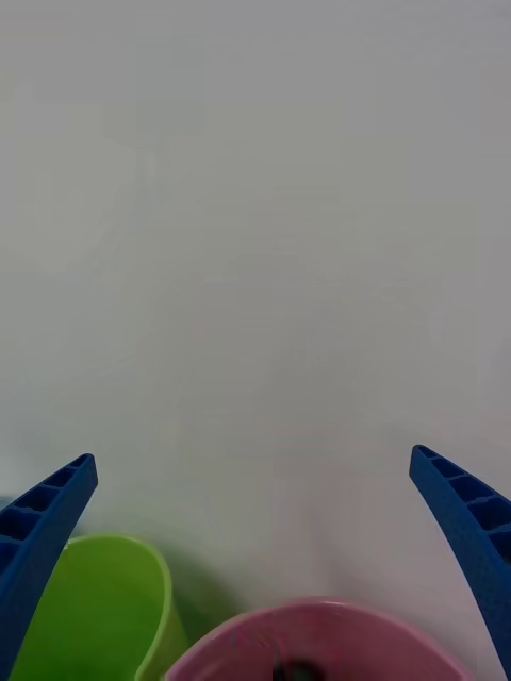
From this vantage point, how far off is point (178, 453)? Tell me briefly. 283 millimetres, roughly.
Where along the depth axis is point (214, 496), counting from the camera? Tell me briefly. Point (214, 496) sits about 278 millimetres away.
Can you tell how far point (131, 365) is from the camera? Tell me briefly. About 282 millimetres from the camera.
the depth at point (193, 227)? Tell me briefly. Around 231 millimetres.
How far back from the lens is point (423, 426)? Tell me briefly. Close to 197 millimetres.
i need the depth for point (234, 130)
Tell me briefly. 206 millimetres, roughly.
